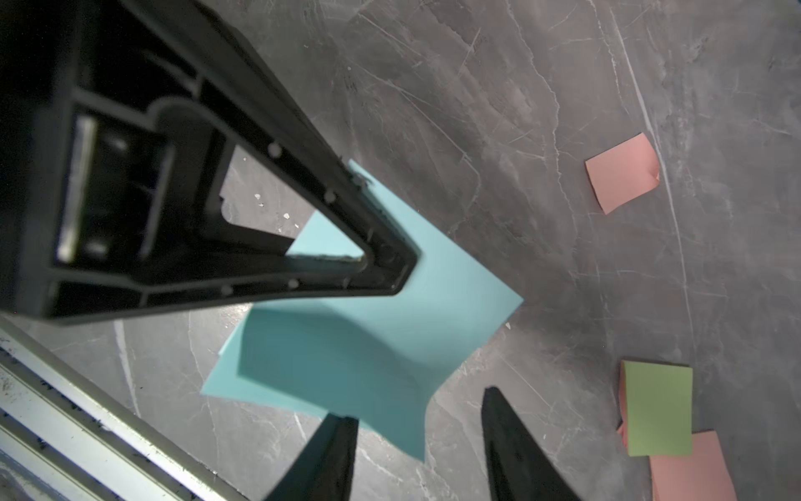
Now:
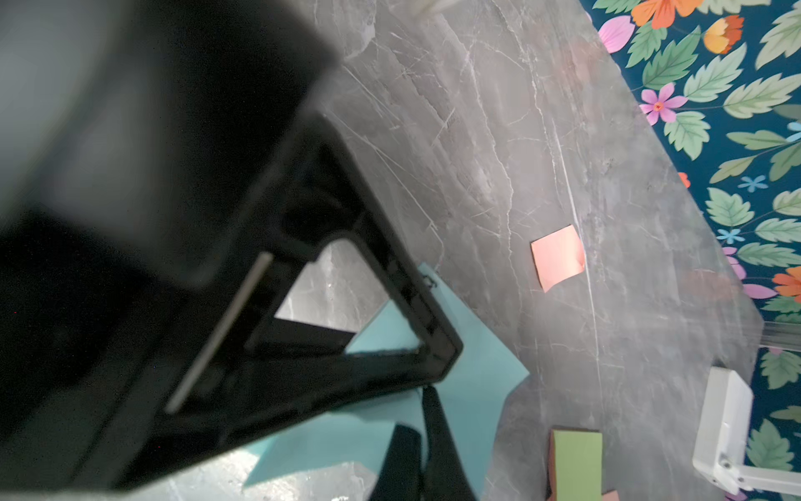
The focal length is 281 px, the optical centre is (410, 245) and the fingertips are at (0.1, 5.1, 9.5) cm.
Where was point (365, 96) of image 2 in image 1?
[384, 40]
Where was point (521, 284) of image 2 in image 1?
[575, 208]
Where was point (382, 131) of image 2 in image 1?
[405, 71]
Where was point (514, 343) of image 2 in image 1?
[569, 271]
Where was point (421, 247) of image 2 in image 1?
[455, 181]
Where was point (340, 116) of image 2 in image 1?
[363, 65]
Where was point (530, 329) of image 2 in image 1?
[589, 255]
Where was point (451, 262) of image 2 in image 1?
[490, 192]
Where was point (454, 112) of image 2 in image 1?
[481, 32]
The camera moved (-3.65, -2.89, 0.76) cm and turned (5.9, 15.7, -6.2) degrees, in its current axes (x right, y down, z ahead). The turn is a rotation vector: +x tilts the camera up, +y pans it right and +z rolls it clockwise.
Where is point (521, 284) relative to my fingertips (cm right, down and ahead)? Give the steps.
In image 1: (575, 208)
Lens distortion: small
With the camera's turn undone = (575, 208) rotated by (-5.9, -15.7, 6.2) degrees = (484, 252)
Parallax in x = 484 − 521 = -37 px
Pixels from centre = 484 − 410 = 74 px
Depth = (focal length × move right − pixels from centre × move ahead) / parallax = (281 × (-3.65) − 74 × 0.76) / (-37) = (-1025.65 − 56.24) / (-37) = -1081.89 / (-37) = 29.2 cm
Right of the camera ≈ 11.5 cm
Down from the camera ≈ 3.9 cm
Offset = (right, down, depth) − fingertips = (11.5, 3.9, 29.2) − (0.1, 5.1, 9.5) = (11.4, -1.2, 19.7) cm
Is that point where the fingertips would close? no
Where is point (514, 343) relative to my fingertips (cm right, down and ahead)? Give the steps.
In image 1: (569, 271)
Lens distortion: small
With the camera's turn undone = (569, 271) rotated by (-5.9, -15.7, 6.2) degrees = (476, 308)
Parallax in x = 476 − 514 = -38 px
Pixels from centre = 476 − 410 = 66 px
Depth = (focal length × move right − pixels from centre × move ahead) / parallax = (281 × (-3.65) − 66 × 0.76) / (-38) = (-1025.65 − 50.16) / (-38) = -1075.81 / (-38) = 28.3 cm
Right of the camera ≈ 10.4 cm
Down from the camera ≈ 9.3 cm
Offset = (right, down, depth) − fingertips = (10.4, 9.3, 28.3) − (0.1, 5.1, 9.5) = (10.3, 4.2, 18.8) cm
Is that point where the fingertips would close? no
